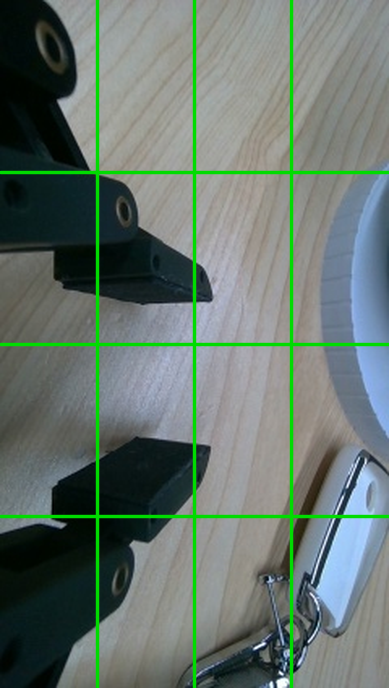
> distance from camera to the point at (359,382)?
Maybe 14.6 centimeters.
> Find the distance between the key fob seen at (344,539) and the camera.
About 13.5 centimeters from the camera.
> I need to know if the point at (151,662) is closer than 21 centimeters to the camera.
Yep
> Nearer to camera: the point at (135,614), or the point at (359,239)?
The point at (135,614) is nearer.
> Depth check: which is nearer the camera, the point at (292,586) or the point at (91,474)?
It's the point at (91,474).
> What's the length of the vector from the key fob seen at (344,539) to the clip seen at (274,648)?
Best guess: 4.5 centimeters.
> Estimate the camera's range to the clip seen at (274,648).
The depth is 12.3 centimeters.
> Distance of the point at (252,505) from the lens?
Roughly 13.3 centimeters.
